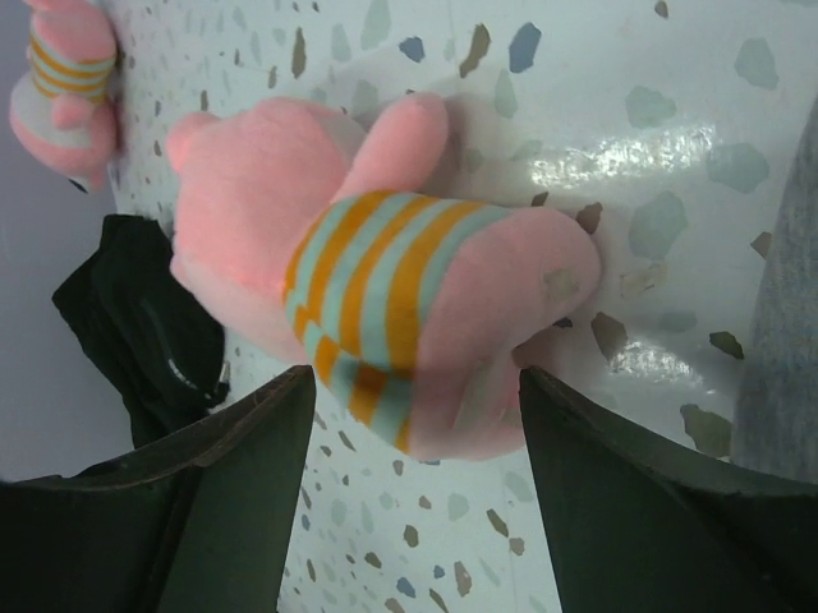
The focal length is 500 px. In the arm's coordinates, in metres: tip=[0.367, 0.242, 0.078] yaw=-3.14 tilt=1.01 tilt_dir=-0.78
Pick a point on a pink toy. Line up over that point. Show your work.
Pink toy: at (407, 293)
Spot straight below the gripper: (414, 374)
Offset right in the image ~ 0.003 m
Offset up in the image ~ 0.025 m
Image right, in the arm's axes = (cos(yaw), sin(yaw)) = (cos(-3.14), sin(-3.14)) = (-1.000, -0.002)
Image up, in the arm's axes = (-sin(yaw), cos(yaw)) = (0.002, -1.000)
Move = offset right * image right + offset up * image up = 0.003 * (-1.000, -0.002) + 0.025 * (0.002, -1.000) = (-0.003, -0.025) m
New position = tip + move = (0.367, 0.242) + (-0.003, -0.025) = (0.364, 0.217) m
Distance to move = sqrt((-0.003)**2 + (-0.025)**2) = 0.025 m
Lined up to begin with (within 0.02 m)? 0.025 >= 0.02, so no
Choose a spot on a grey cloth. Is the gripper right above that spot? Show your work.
Grey cloth: at (776, 405)
Spot straight below the gripper: (414, 374)
Offset right in the image ~ 0.078 m
Offset up in the image ~ -0.001 m
Image right, in the arm's axes = (cos(yaw), sin(yaw)) = (cos(-3.14), sin(-3.14)) = (-1.000, -0.002)
Image up, in the arm's axes = (-sin(yaw), cos(yaw)) = (0.002, -1.000)
Move = offset right * image right + offset up * image up = 0.078 * (-1.000, -0.002) + (-0.001) * (0.002, -1.000) = (-0.078, 0.001) m
New position = tip + move = (0.367, 0.242) + (-0.078, 0.001) = (0.289, 0.243) m
Distance to move = sqrt((-0.078)**2 + 0.001**2) = 0.078 m
Lined up (within 0.02 m)? 0.078 >= 0.02, so no
